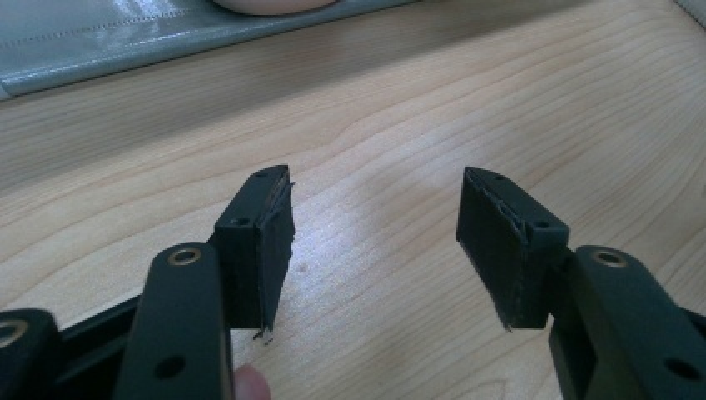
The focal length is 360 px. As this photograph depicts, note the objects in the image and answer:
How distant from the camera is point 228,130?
0.535 feet

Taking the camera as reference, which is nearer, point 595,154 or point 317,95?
point 317,95

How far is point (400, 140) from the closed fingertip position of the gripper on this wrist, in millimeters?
80

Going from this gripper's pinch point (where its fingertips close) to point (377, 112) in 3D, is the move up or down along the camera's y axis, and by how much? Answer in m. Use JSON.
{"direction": "up", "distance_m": 0.041}

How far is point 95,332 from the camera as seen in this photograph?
0.214 ft

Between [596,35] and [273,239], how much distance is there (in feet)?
1.004

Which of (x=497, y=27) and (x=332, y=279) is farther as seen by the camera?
(x=497, y=27)

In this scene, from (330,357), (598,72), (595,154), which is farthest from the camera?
(598,72)

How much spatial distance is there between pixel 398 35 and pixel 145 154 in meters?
0.158

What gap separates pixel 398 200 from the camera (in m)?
0.164

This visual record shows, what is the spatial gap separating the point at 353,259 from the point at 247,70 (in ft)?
0.362

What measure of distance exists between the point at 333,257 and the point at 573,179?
14.0cm

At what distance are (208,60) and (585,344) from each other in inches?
7.43

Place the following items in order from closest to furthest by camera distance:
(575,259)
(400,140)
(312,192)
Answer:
1. (575,259)
2. (312,192)
3. (400,140)

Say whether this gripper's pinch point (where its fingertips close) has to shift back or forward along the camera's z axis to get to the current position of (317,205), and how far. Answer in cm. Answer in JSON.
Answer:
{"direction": "forward", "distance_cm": 4.7}

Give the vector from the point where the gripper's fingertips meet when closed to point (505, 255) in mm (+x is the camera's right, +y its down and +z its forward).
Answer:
(32, 18, -21)

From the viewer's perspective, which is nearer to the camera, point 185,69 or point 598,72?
point 185,69

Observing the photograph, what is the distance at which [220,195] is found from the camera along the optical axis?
14.7cm

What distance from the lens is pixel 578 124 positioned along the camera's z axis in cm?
21.7

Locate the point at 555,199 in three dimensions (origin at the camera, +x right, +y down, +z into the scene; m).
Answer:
(0.103, -0.001, 0.184)

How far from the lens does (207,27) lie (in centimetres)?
18.5

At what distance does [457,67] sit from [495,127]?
1.85 inches

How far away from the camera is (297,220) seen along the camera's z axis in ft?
0.489

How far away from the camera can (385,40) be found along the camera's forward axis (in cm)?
21.7

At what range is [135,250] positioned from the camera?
130 millimetres

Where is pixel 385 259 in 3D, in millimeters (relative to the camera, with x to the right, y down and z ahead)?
(13, 24, 149)

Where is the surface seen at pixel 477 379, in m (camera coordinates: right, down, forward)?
(0.046, 0.066, 0.134)
